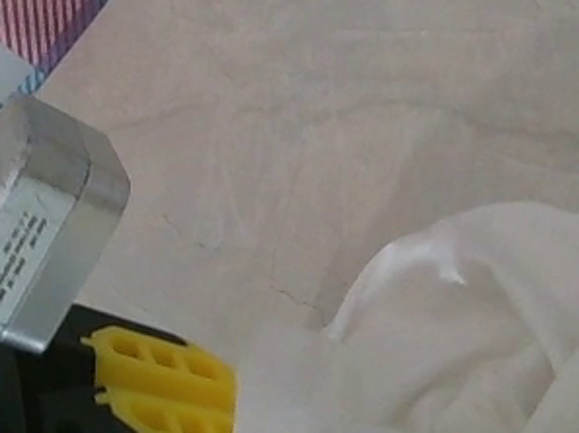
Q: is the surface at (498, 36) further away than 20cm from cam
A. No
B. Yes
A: B
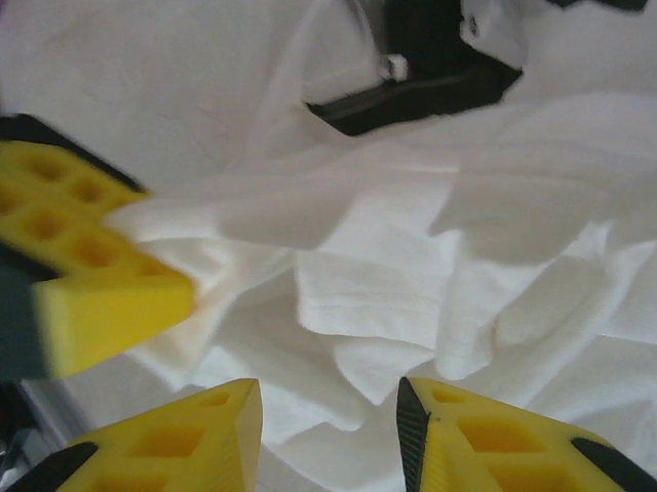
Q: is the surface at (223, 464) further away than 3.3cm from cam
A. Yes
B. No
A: A
